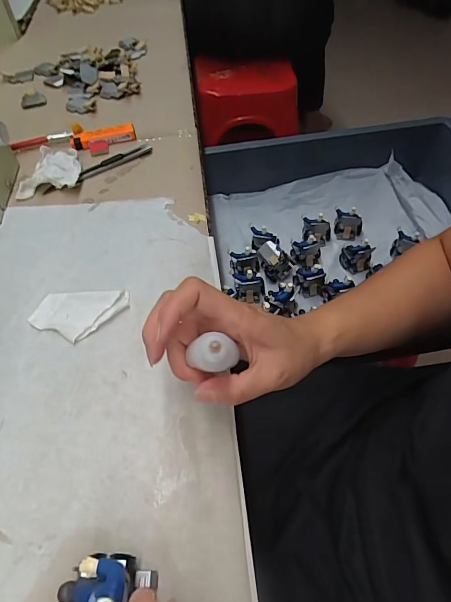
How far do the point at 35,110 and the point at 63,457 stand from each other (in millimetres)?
493

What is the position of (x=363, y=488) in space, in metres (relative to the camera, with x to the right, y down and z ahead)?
(0.115, 0.157, 0.319)

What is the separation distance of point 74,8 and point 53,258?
650 mm

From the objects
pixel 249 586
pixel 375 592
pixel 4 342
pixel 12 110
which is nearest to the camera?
pixel 249 586

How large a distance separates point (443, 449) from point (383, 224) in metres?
0.600

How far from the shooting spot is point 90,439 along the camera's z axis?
0.891 ft

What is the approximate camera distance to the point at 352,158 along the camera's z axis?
739 mm

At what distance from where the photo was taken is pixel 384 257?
691mm

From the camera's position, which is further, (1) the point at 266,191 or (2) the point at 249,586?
(1) the point at 266,191

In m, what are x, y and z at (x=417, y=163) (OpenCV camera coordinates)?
(0.398, -0.284, 0.794)

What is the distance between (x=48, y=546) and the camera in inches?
9.30

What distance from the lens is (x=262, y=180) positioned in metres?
0.734

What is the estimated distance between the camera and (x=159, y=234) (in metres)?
0.389

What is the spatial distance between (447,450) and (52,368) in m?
0.280

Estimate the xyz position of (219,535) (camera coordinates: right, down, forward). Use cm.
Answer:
(-0.4, 14.5, 23.8)

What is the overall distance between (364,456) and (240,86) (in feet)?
3.173

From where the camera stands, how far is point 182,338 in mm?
259

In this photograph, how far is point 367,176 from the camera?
0.758 m

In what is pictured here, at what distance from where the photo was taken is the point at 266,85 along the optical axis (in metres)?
1.024

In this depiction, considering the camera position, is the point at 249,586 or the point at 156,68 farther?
the point at 156,68

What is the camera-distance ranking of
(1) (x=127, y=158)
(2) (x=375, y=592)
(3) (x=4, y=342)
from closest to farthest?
(2) (x=375, y=592)
(3) (x=4, y=342)
(1) (x=127, y=158)

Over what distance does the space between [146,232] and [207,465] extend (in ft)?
0.766

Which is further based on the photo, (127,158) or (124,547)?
(127,158)
